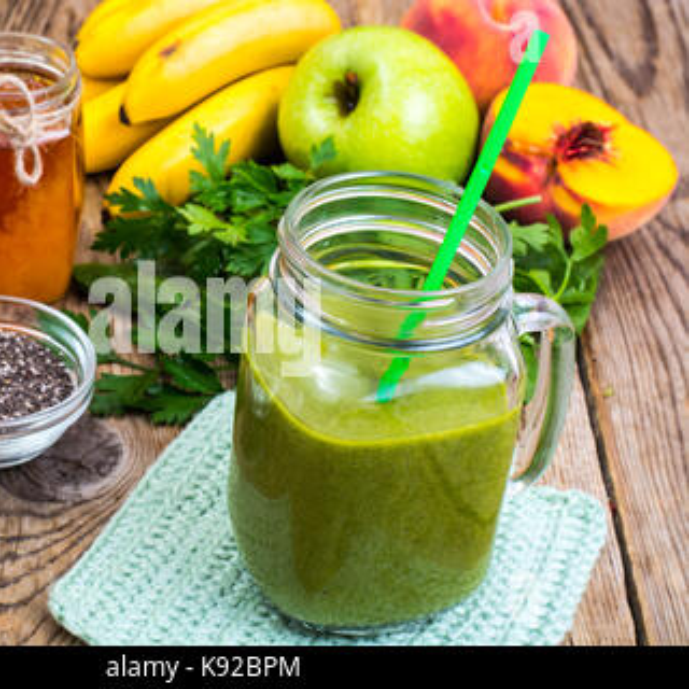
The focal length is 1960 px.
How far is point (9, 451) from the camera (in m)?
0.687
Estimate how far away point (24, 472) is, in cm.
70.0
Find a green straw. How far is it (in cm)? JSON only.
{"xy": [468, 203], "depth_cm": 57.0}
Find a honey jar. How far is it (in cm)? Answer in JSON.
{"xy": [7, 166], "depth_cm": 73.6}
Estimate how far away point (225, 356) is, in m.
0.752
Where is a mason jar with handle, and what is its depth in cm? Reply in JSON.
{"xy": [367, 453], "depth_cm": 58.4}
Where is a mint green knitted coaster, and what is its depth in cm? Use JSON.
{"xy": [222, 601], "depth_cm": 64.7}
